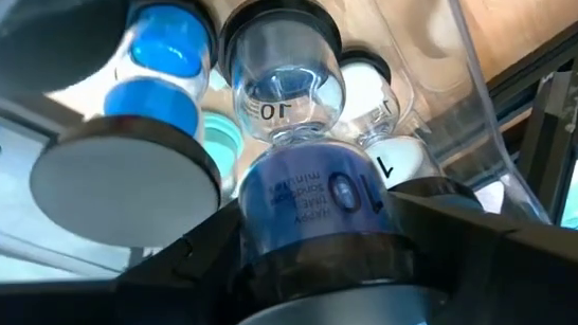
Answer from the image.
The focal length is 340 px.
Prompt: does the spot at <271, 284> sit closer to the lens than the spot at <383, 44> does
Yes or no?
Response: Yes.

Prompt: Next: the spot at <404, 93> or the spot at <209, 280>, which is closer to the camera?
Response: The spot at <209, 280>.

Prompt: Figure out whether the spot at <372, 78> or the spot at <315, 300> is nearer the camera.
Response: The spot at <315, 300>.

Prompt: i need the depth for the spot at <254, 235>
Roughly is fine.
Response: Roughly 0.08 m.

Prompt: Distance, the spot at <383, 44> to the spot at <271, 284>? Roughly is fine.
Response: Roughly 0.16 m.

